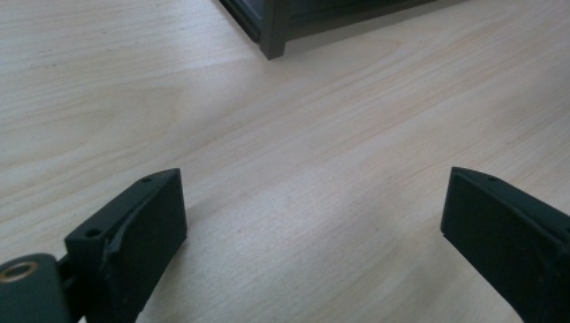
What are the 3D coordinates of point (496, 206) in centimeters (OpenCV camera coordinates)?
(5.3, 1.1, 7.3)

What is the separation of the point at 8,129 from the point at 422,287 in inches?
6.69

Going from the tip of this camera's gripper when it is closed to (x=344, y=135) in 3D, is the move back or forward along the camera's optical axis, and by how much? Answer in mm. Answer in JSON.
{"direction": "forward", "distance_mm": 24}

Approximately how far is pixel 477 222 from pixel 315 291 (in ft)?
0.18

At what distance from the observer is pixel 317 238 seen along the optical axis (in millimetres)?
110

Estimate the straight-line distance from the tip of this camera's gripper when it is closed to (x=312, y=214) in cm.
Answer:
1.3

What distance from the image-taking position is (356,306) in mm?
100

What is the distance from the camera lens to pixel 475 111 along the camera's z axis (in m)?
0.16

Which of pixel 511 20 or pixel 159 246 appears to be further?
pixel 511 20

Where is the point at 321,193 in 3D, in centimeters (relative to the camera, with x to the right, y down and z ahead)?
(1.5, 1.3, 12.0)

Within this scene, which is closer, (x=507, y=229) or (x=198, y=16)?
(x=507, y=229)

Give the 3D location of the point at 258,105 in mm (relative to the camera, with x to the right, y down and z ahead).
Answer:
(-13, -27, 139)

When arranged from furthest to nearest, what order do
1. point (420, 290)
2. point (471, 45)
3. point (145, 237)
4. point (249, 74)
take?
point (471, 45) > point (249, 74) > point (420, 290) > point (145, 237)

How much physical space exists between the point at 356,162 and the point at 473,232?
57 mm

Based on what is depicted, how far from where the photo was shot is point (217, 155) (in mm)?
122

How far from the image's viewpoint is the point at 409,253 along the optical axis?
0.11 meters

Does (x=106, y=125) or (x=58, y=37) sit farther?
(x=58, y=37)

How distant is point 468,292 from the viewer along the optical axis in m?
0.11

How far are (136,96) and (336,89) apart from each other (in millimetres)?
97

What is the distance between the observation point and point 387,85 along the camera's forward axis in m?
0.16

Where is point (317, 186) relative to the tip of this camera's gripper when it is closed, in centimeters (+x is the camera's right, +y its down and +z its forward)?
(0.4, 0.3, 0.8)

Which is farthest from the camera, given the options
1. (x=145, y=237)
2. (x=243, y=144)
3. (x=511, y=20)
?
(x=511, y=20)

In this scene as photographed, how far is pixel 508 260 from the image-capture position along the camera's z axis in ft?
0.23

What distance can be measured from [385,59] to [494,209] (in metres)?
0.12

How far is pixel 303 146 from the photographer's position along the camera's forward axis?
0.13 metres

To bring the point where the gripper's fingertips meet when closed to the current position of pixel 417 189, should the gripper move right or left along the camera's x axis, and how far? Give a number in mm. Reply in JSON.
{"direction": "right", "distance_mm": 48}

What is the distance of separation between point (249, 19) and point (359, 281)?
141mm
